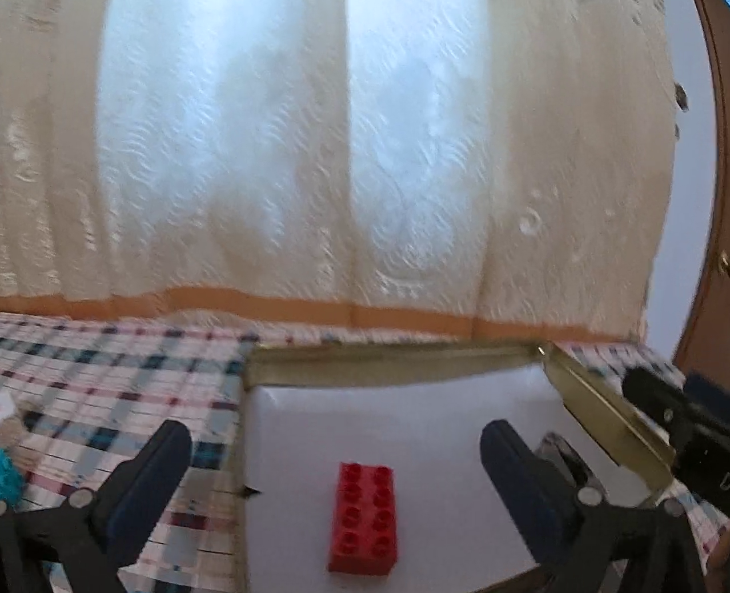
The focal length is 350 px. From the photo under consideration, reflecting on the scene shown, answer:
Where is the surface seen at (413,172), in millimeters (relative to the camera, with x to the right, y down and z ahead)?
(49, -123, 329)

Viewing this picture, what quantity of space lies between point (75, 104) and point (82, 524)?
1.307 ft

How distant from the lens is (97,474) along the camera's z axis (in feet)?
0.514

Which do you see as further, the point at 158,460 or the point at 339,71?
the point at 339,71

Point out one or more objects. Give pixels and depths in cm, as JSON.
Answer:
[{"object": "tray", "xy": [390, 359], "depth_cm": 28.5}, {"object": "cream curtain", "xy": [288, 133], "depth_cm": 29.5}]

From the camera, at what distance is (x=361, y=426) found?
24.3 cm

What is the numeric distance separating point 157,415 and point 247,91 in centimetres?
30.7

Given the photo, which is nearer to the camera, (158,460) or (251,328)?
(158,460)

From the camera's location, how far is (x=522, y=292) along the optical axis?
1.318 feet

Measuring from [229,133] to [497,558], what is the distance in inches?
16.39

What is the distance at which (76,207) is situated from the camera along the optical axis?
0.921 ft

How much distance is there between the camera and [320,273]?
36.6 centimetres

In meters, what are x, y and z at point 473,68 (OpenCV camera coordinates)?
(0.110, -0.225, 0.279)

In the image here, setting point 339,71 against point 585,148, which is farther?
point 585,148

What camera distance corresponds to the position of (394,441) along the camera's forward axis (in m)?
0.234

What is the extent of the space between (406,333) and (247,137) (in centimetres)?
27.4

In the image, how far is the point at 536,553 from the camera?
0.198 ft

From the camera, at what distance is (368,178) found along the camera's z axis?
335 mm
